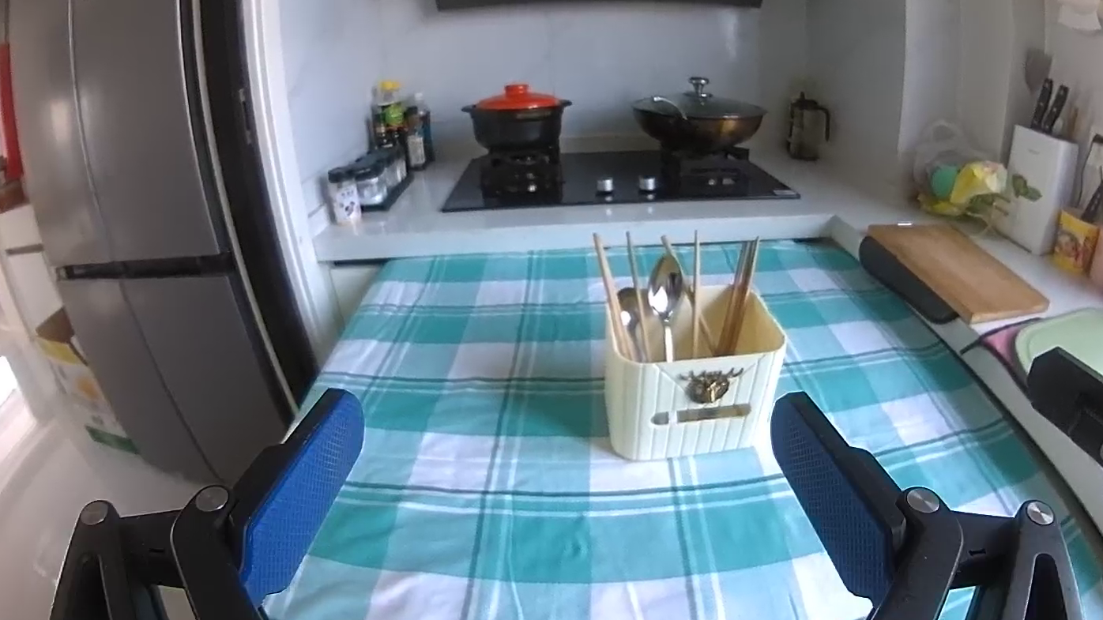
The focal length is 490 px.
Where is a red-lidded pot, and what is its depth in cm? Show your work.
Pixel: (517, 119)
Edge pixels: (472, 118), (562, 115)
Apparent size = √((562 - 472)² + (118 - 115)²) = 90 px
True size ≈ 19.9 cm
Distance = focal length · true size / apparent size = 490 · 19.9 / 90 = 108.3 cm
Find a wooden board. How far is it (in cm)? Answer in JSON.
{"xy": [939, 255], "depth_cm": 63.0}
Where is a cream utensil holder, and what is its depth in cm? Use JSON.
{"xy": [706, 404], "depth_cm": 41.1}
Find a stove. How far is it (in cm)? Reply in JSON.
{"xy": [495, 180], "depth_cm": 105.8}
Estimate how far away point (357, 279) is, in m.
0.90
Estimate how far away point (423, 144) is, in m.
1.24
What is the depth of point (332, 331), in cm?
90.6
